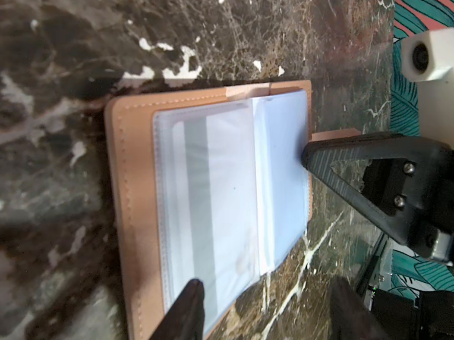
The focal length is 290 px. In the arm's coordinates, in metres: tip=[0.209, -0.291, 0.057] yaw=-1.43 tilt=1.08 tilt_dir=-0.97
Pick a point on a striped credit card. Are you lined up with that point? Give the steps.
Striped credit card: pixel (209, 191)
Going straight down, the gripper lands at: (181, 266)
Gap right in the image ≈ 0.016 m
Gap up in the image ≈ 0.024 m
Image right, in the arm's axes = (cos(yaw), sin(yaw)) = (cos(-1.43), sin(-1.43)) = (0.140, -0.990)
Image up, in the arm's axes = (-sin(yaw), cos(yaw)) = (0.990, 0.140)
Move = gap right × image right + gap up × image up = 0.016 × (0.140, -0.990) + 0.024 × (0.990, 0.140) = (0.026, -0.012) m
New position = tip + move = (0.209, -0.291) + (0.026, -0.012) = (0.235, -0.303) m
Distance to move = √(0.026² + (-0.012)²) = 0.029 m
Lined up (within 0.02 m)? 0.029 ≥ 0.02, so no
